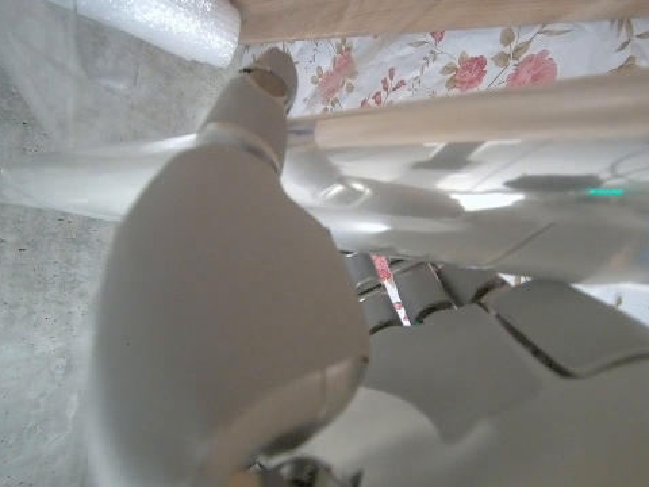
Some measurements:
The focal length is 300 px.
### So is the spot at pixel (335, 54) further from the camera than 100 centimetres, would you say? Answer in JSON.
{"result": false}

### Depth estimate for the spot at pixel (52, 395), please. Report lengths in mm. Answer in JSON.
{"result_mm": 766}

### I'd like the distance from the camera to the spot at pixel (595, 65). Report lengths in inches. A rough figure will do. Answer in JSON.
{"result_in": 14}

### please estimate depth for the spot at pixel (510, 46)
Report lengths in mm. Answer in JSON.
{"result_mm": 416}

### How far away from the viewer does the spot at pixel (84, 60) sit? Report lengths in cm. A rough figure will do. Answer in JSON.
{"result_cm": 69}

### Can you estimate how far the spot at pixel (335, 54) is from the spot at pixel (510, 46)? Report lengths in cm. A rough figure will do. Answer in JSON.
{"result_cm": 34}

